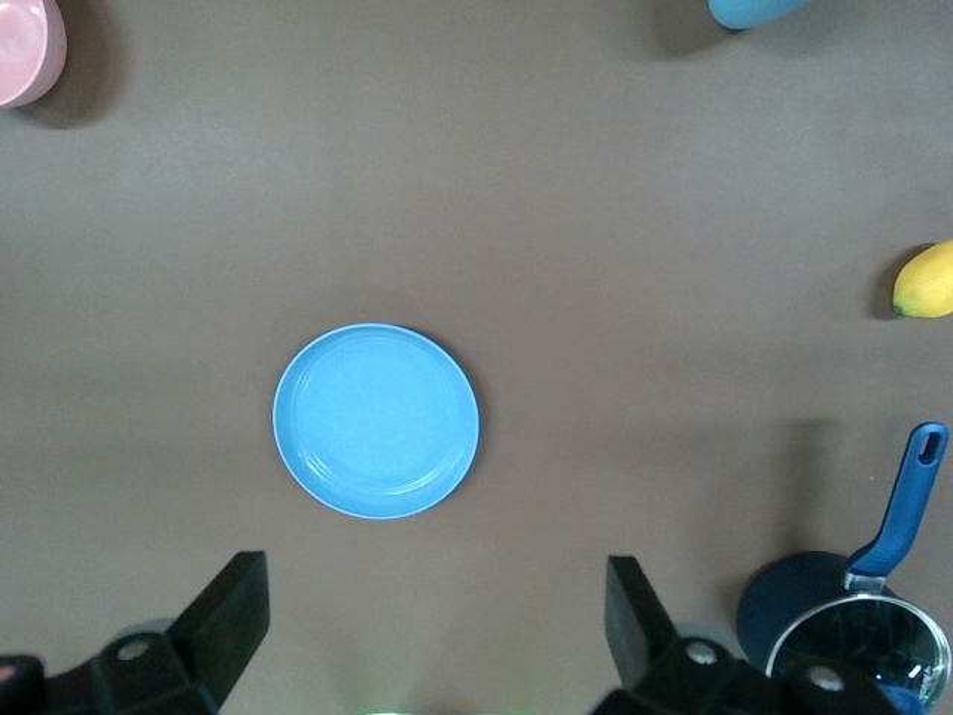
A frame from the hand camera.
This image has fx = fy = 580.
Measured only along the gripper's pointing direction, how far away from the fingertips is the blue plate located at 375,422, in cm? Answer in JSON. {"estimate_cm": 40.7}
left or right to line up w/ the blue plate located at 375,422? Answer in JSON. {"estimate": "left"}
